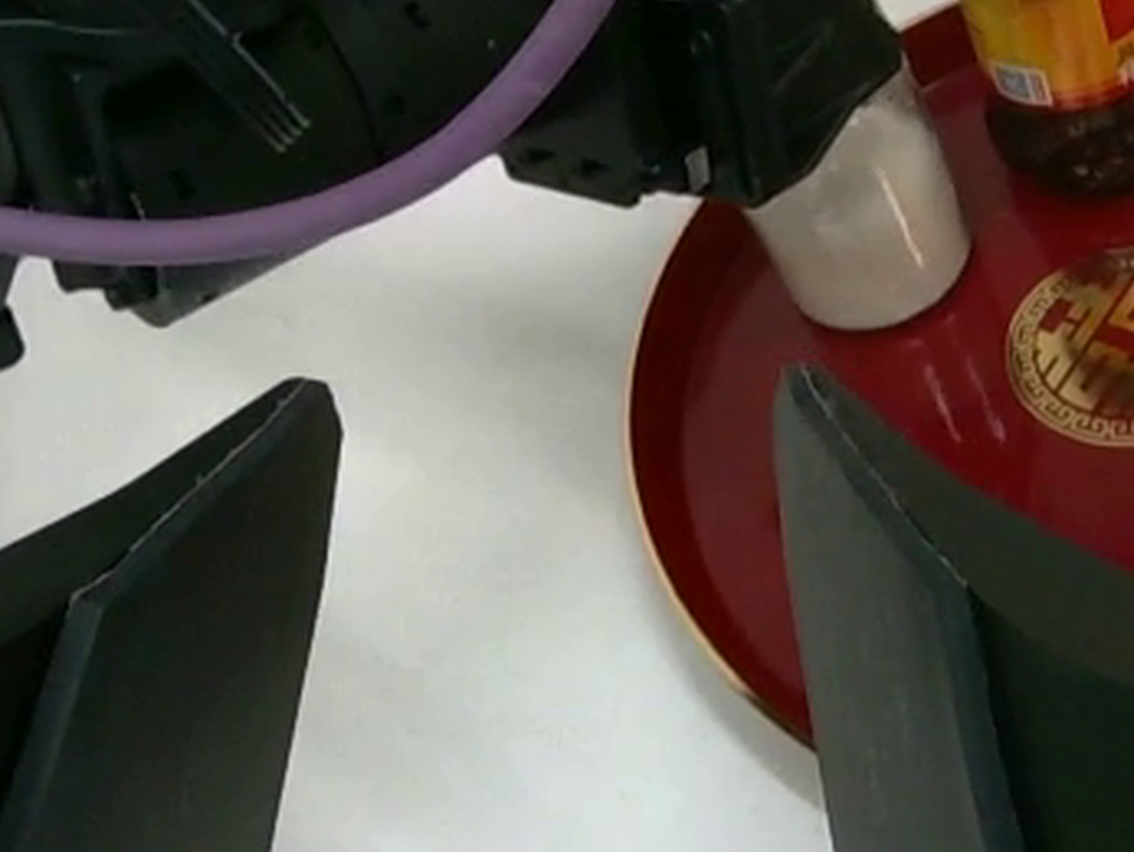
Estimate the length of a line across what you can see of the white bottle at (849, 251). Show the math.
True size ≈ 6.5 cm
Edges: (795, 303), (942, 163)
Apparent size = sqrt((942 - 795)^2 + (303 - 163)^2) = 203 px
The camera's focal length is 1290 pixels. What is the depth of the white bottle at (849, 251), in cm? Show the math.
Depth = focal length * true size / apparent size = 1290 * 6.5 / 203 = 41.3 cm
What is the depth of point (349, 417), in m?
0.51
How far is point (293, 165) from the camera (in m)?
0.24
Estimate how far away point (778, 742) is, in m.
0.34
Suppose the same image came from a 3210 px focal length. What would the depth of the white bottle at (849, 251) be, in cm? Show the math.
Depth = focal length * true size / apparent size = 3210 * 6.5 / 203 = 102.8 cm
